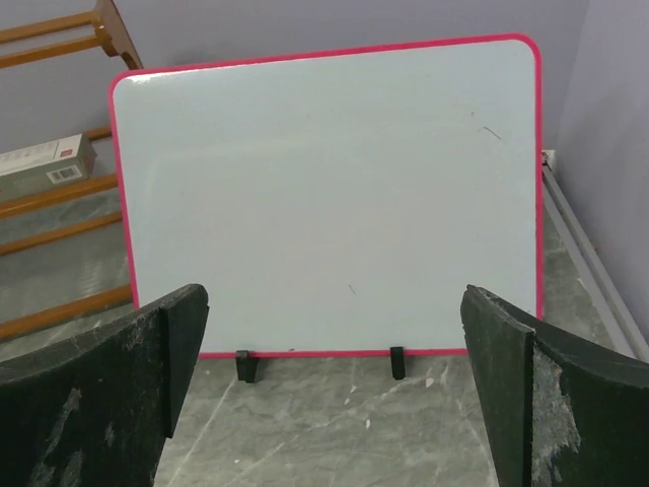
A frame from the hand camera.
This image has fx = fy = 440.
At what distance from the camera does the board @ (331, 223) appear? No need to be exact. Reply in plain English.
In this image, the depth of the board @ (331, 223) is roughly 432 mm.
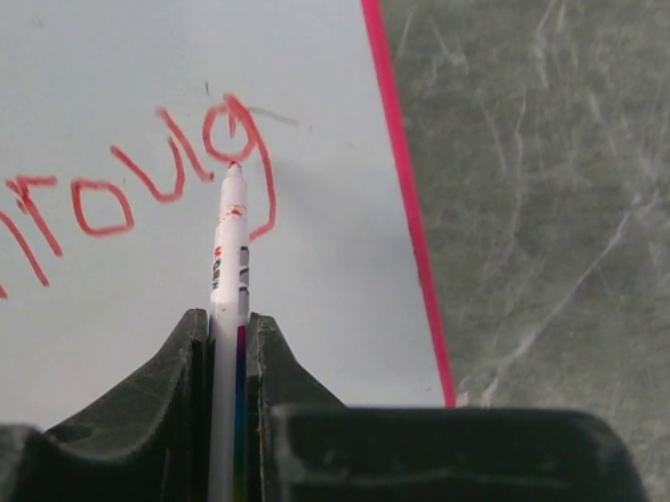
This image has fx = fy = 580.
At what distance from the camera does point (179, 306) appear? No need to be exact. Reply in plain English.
In this image, the depth of point (179, 306) is roughly 227 mm.
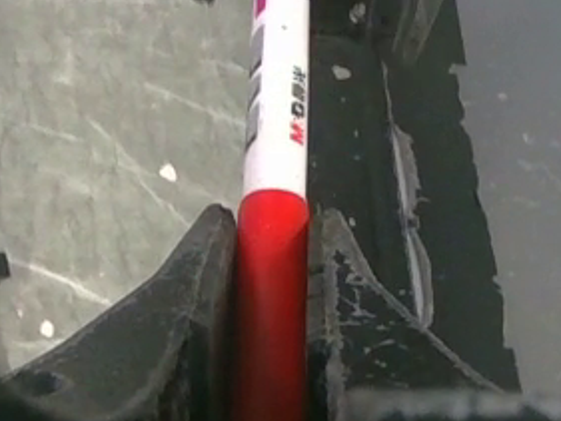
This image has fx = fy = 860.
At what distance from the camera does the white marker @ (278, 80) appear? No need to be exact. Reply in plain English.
In this image, the depth of the white marker @ (278, 80) is roughly 140 mm.
